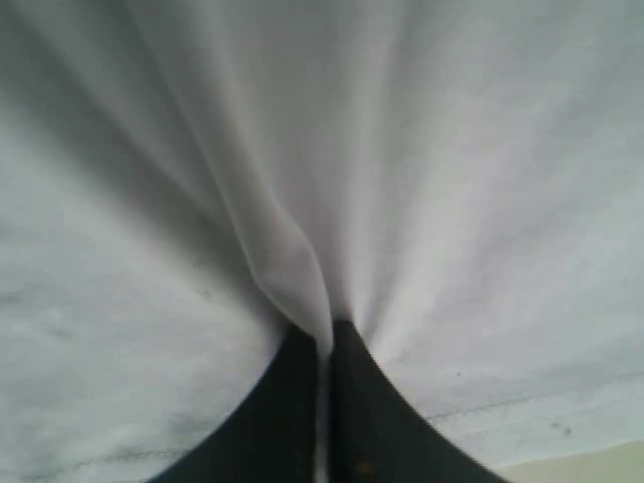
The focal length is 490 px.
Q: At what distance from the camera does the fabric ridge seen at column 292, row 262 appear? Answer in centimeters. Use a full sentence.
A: The fabric ridge seen at column 292, row 262 has a depth from the camera of 11.9 centimeters.
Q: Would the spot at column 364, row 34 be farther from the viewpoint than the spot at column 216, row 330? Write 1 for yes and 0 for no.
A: 0
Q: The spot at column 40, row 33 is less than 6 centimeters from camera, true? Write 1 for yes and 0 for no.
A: 0
